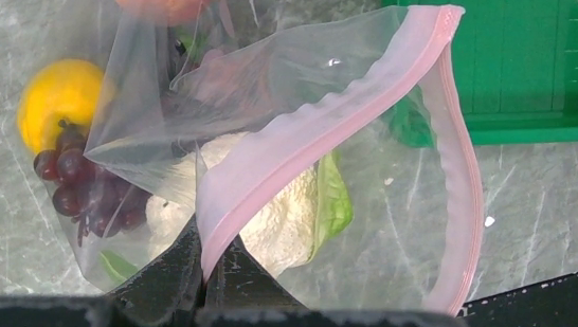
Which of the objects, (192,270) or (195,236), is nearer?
(192,270)

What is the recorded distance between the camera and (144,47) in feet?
1.003

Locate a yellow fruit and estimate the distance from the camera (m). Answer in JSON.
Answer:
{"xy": [56, 100], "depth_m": 0.287}

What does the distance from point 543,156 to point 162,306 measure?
45.4 centimetres

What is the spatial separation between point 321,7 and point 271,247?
9.55 inches

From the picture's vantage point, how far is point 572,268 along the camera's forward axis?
47.1cm

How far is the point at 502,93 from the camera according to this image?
0.430 meters

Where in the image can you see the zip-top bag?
(295, 90)

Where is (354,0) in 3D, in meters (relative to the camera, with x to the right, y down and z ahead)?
(0.054, -0.138, 0.395)

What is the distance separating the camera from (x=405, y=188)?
16.77 inches

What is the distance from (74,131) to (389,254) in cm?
29.2

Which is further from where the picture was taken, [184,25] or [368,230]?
[368,230]

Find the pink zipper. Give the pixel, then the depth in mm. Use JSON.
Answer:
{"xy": [315, 137], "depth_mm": 119}

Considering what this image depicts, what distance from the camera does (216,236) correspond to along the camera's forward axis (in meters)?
0.112

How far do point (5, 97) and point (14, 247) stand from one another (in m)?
0.126

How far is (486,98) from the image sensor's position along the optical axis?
0.427m

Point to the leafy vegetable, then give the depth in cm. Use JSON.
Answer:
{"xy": [283, 215], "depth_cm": 21.9}

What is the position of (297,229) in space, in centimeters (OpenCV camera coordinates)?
(0.4, 3.2, 22.3)

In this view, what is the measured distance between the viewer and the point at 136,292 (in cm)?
7.9

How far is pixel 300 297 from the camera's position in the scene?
1.374ft
